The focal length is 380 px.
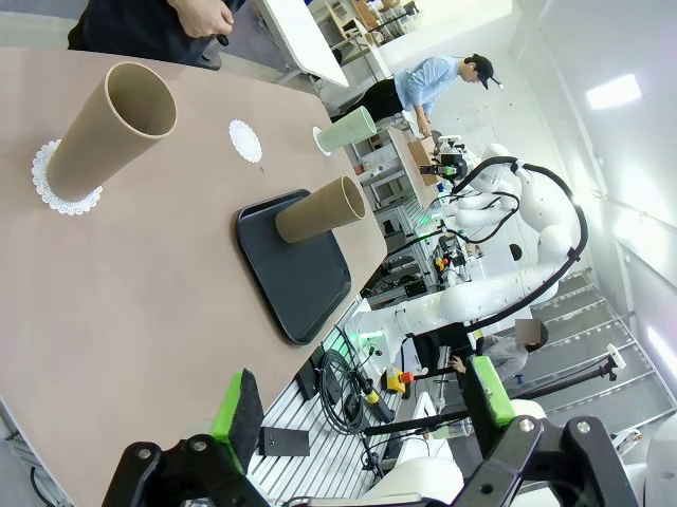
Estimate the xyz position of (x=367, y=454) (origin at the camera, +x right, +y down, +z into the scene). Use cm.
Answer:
(8.4, 55.6, 97.7)

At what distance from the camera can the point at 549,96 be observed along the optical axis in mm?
3972

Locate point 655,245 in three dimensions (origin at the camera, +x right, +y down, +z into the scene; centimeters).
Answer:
(301.6, -10.9, 274.2)

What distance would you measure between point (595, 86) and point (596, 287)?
2843 millimetres

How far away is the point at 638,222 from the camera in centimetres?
297.6

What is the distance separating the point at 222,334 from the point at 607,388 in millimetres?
3880

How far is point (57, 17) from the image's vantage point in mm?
1143

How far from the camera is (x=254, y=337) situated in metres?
0.569

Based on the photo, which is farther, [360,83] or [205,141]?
[360,83]

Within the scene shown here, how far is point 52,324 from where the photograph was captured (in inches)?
11.75

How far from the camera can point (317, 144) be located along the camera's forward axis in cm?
106.9

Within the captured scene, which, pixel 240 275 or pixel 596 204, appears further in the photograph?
pixel 596 204

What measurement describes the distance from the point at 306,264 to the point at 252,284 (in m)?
0.188

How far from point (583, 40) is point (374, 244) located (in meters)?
3.372

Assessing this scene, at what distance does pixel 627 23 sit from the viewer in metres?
1.934

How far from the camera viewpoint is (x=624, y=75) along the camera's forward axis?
7.645 feet

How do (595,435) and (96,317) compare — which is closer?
(595,435)

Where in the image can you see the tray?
[297,269]
